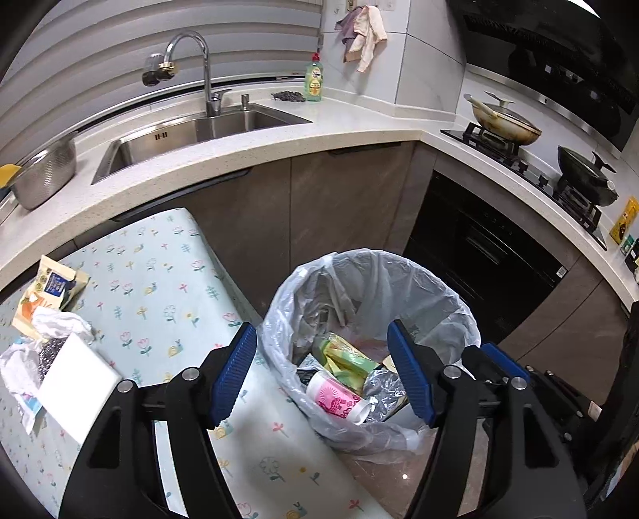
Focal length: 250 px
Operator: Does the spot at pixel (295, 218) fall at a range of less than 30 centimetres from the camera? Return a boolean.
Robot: false
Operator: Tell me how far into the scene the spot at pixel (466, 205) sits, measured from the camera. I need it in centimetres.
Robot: Close to 72 centimetres.
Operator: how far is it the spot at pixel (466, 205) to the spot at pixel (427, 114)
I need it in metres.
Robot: About 0.48 metres, straight-line.
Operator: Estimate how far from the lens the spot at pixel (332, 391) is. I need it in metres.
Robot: Its depth is about 0.30 metres.
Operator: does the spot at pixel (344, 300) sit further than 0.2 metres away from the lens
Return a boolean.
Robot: true
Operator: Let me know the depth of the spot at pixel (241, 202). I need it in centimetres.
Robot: The spot at pixel (241, 202) sits about 51 centimetres away.
